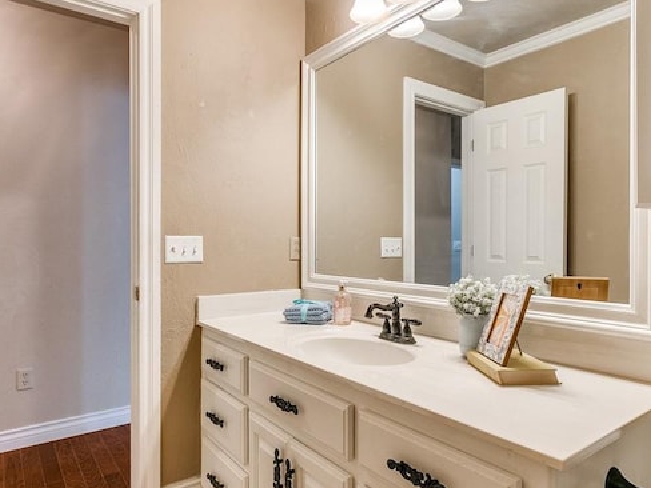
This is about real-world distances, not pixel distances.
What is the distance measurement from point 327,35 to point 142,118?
949 mm

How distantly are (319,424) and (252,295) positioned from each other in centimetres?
94

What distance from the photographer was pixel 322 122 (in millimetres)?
2171

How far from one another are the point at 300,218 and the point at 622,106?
1389 millimetres

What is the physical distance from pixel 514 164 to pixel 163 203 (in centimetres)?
131

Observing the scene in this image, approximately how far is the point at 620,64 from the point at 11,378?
9.63 feet

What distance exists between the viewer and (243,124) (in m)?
2.03

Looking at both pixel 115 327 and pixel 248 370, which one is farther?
pixel 115 327

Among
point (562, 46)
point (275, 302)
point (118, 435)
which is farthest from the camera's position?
point (118, 435)

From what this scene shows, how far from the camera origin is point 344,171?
6.87ft

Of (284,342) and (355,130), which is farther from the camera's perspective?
(355,130)

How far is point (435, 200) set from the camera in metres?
1.68

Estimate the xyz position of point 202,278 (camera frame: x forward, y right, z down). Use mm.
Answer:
(1900, -539, 149)

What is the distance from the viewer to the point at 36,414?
7.77 ft

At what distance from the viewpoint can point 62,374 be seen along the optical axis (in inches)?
96.7

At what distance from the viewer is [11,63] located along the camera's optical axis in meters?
2.32

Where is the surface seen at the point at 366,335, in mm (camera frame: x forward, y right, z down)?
(1639, 148, 339)

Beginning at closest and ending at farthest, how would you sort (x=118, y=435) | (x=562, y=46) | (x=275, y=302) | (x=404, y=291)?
1. (x=562, y=46)
2. (x=404, y=291)
3. (x=275, y=302)
4. (x=118, y=435)

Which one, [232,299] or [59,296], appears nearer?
[232,299]

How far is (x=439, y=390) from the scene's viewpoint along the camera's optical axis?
1006 millimetres

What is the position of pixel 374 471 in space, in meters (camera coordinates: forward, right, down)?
(1.03, 0.11, 0.53)

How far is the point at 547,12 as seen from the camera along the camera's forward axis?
1.34 m

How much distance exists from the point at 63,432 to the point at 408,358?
2178mm
